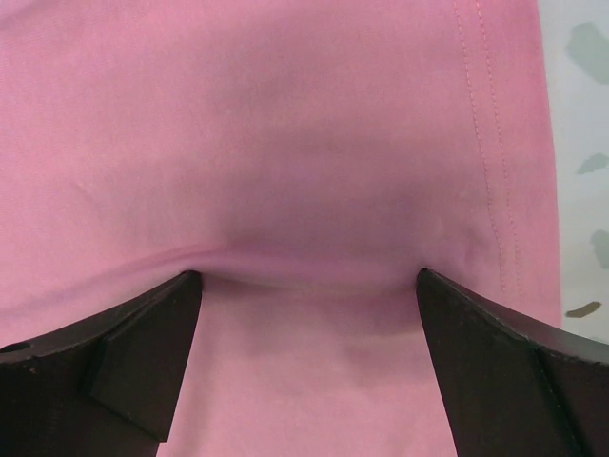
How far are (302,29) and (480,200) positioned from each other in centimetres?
8.6

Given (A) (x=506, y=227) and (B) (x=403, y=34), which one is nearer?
(B) (x=403, y=34)

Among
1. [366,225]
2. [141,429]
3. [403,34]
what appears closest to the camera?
[141,429]

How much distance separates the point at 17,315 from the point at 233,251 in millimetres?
100

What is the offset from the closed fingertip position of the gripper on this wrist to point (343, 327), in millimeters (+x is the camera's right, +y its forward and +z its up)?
(14, 10, -21)

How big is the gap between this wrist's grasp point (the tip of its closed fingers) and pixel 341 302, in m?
0.017

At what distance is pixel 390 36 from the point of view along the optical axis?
0.391ft

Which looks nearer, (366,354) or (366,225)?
(366,225)

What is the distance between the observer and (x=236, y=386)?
0.172 meters

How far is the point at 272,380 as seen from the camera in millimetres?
170

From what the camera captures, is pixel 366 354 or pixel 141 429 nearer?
pixel 141 429

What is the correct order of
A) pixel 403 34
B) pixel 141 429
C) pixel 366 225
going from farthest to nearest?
pixel 366 225
pixel 403 34
pixel 141 429

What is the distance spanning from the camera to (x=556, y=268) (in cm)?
15.0

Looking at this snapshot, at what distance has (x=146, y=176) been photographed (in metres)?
0.136

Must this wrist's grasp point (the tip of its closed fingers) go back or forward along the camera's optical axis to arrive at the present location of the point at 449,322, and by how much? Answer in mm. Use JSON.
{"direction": "back", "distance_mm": 34}

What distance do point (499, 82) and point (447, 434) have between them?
15.9 cm

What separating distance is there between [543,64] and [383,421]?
16.2 cm

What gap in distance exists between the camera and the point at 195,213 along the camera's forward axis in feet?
0.460

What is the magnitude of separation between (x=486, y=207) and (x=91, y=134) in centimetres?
14.5

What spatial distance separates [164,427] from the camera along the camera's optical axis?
0.112 m

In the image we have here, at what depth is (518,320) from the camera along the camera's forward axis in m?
0.092

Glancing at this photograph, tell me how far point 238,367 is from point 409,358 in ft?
0.250

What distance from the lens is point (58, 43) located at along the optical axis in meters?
0.120

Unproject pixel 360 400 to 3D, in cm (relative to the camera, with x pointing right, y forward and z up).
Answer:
(2.2, 17.3, -7.7)

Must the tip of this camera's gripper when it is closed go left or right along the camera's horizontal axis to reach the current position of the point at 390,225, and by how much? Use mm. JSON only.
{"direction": "right", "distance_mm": 31}

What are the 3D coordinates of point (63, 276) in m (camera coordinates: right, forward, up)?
(-0.101, 0.150, -0.017)

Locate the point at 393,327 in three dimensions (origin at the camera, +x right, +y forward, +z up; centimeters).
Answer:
(3.5, 15.9, -4.0)
